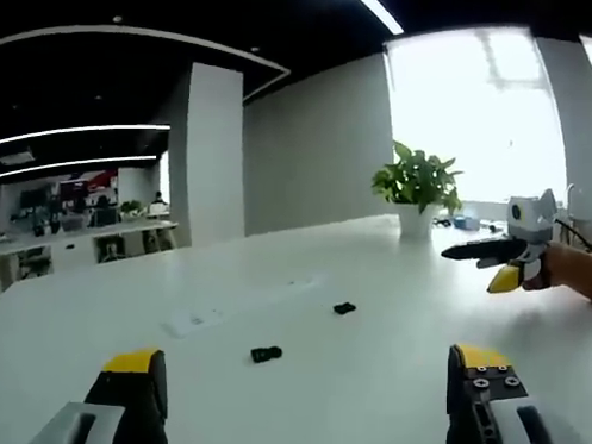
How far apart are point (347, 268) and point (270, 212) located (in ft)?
9.939

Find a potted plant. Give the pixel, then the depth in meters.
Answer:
(417, 182), 0.808 meters

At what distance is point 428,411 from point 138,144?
249.21 inches

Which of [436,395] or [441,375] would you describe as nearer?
[436,395]

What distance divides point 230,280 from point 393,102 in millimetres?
2496

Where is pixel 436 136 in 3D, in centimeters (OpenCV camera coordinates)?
(134.5, -84.8, 206.9)

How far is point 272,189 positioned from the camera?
11.422 feet

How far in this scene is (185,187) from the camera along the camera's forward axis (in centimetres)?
243.5

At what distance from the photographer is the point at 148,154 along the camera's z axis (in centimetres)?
498.2

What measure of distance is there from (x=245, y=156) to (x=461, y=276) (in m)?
3.738

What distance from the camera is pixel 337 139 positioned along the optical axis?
2.726 m

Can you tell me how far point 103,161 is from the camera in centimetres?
430.5

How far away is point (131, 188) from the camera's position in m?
4.730

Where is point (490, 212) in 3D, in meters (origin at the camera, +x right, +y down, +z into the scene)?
(1.643, -0.108, 1.681)

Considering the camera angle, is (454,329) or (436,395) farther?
(454,329)

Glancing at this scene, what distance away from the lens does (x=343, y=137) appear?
2.667 m

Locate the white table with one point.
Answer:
[385,376]

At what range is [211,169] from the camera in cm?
256.1

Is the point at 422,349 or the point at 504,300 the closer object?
the point at 422,349
